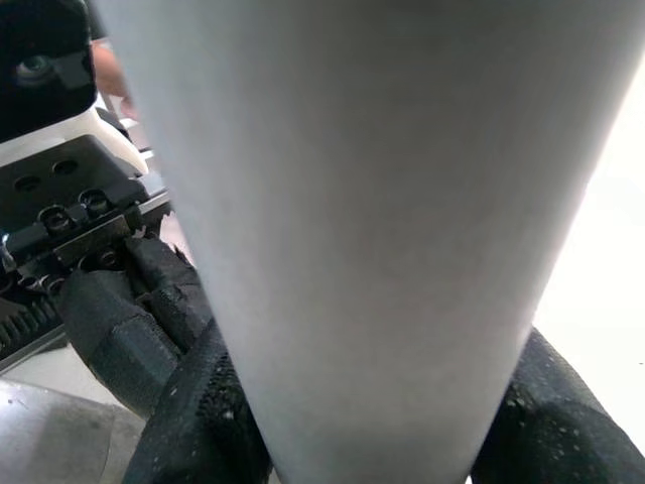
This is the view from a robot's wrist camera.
Is the distance from the camera to the point at (208, 375) greater than the distance to the point at (5, 194)? (Y/N) Answer: N
Is the distance from the camera to the point at (276, 448) greater than the distance to the point at (376, 132)? (Y/N) Answer: Y
Is the distance from the camera to the leg at (383, 202) greater than the distance to the point at (120, 201)? (Y/N) Answer: N
Is the distance from the camera to the point at (350, 83) greater than the distance to the point at (125, 239)? (Y/N) Answer: N
I need the actual distance from the point at (125, 239) to the leg at (383, 202), not the on-screen one. Use millimetres. Answer: 97
